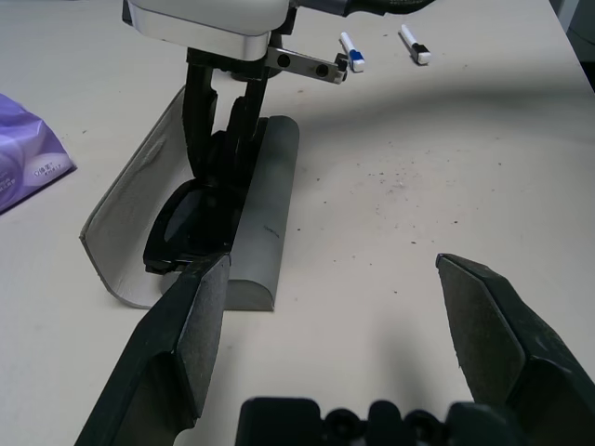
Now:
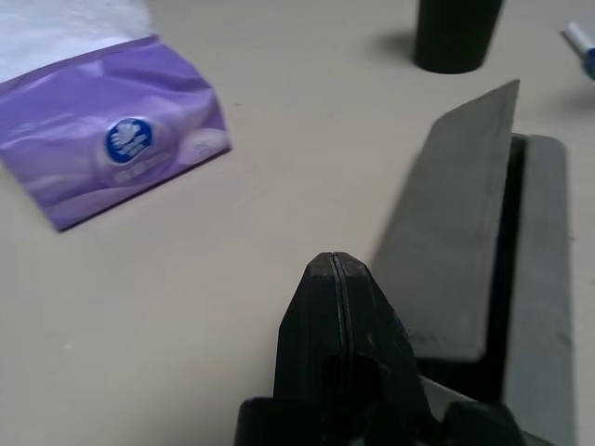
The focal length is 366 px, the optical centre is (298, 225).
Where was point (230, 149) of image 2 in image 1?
[75, 168]
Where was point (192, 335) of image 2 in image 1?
[52, 303]
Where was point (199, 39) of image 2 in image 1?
[40, 81]
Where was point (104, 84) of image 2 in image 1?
out of view
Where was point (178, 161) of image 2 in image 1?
[25, 184]
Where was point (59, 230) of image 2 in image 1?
out of view
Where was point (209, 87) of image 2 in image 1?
[38, 119]
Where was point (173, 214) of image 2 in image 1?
[28, 226]
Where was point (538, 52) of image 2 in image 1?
[322, 55]
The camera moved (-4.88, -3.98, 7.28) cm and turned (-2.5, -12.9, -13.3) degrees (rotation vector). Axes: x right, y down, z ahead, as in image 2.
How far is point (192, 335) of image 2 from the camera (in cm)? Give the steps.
In image 1: (52, 303)
Lens distortion: small
Corrected for the turn = (52, 303) rotated by (2.5, 12.9, 13.3) degrees = (150, 236)
Parallax in y = 236 - 335 = -99 px
Pixels from centre = 236 - 225 = 11 px
Depth = (focal length * move down - pixels from centre * move ahead) / parallax = (366 * (-3.98) - 11 * 7.28) / (-99) = (-1456.68 - 80.08) / (-99) = -1536.76 / (-99) = 15.5 cm
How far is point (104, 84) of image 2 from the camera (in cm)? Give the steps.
In image 1: out of view, so can't triangulate
Estimated depth ~ 18.6 cm
